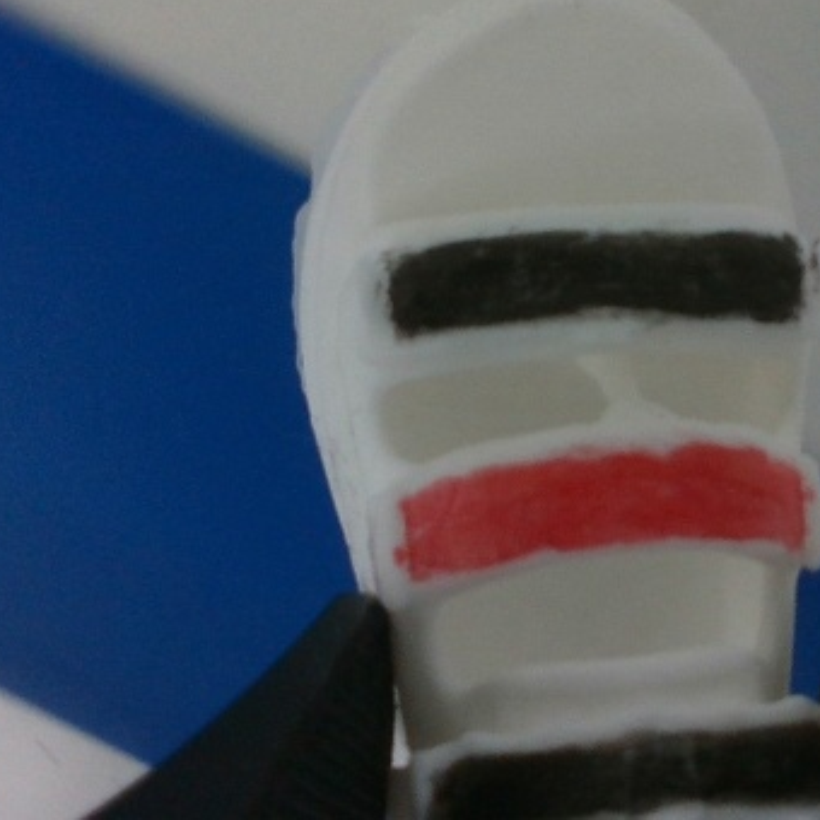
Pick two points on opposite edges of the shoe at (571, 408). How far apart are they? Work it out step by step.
Actual size ≈ 7.7 cm
Endpoints: (313, 428), (804, 390)
Apparent size = √((804 - 313)² + (428 - 390)²) = 492 px
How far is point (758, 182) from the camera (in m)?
0.161
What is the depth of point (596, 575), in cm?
9.9
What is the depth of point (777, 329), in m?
0.105
